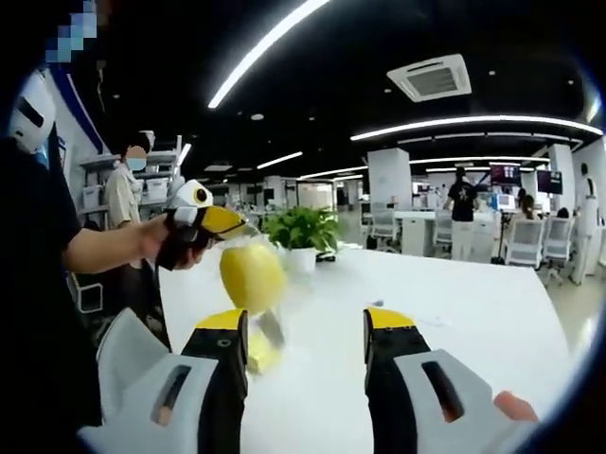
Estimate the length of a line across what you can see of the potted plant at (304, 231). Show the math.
Actual size ≈ 26.2 cm
Endpoints: (285, 248), (328, 212)
Size in pixels = sqrt((328 - 285)^2 + (248 - 212)^2) = 56 px
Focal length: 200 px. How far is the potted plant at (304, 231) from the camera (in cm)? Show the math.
Depth = focal length * actual size / size in pixels = 200 * 26.2 / 56 = 93.6 cm
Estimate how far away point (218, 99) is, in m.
2.18
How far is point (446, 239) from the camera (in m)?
2.48
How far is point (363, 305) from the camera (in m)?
0.59
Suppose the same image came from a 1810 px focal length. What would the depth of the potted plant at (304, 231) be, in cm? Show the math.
Depth = focal length * actual size / size in pixels = 1810 * 26.2 / 56 = 846.8 cm
